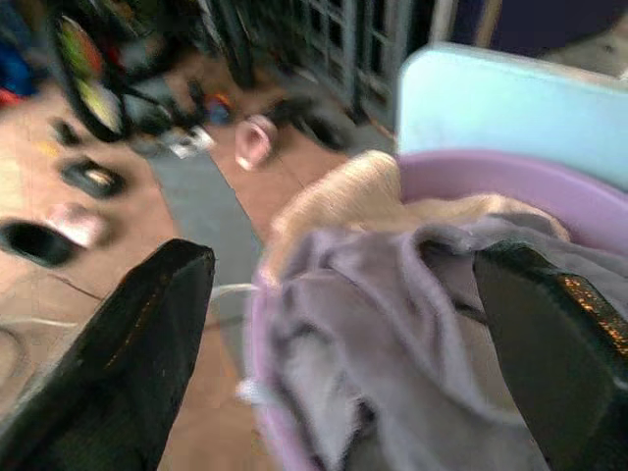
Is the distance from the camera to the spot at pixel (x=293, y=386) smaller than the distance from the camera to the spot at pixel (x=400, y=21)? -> Yep
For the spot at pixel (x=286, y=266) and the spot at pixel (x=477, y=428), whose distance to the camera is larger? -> spot at pixel (x=286, y=266)
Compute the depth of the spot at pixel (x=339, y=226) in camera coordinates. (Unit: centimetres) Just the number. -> 30.5
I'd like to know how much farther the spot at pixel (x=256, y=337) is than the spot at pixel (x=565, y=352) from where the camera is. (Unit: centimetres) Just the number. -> 17.8
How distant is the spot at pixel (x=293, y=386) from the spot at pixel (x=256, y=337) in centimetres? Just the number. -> 4.0
